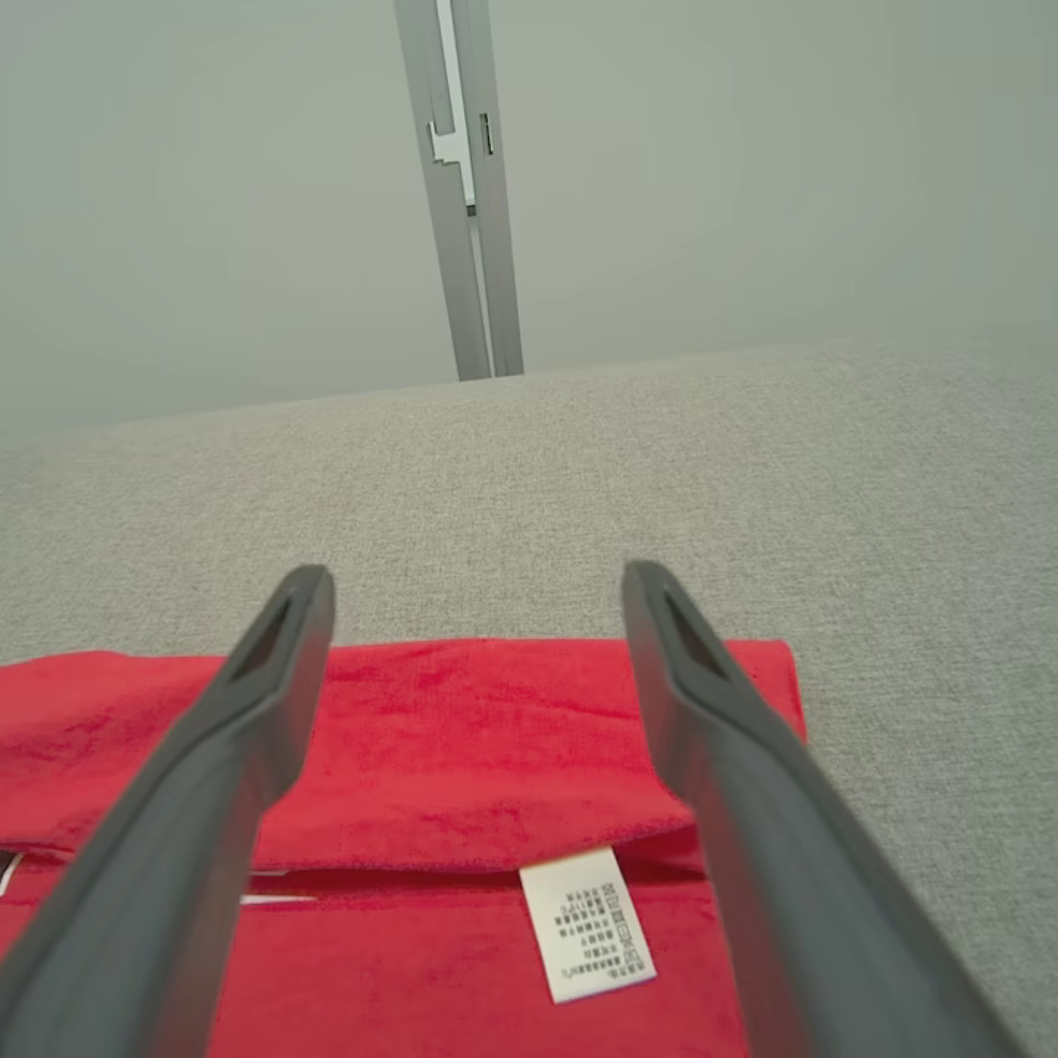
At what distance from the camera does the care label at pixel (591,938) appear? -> 7.0 in
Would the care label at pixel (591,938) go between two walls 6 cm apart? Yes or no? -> yes
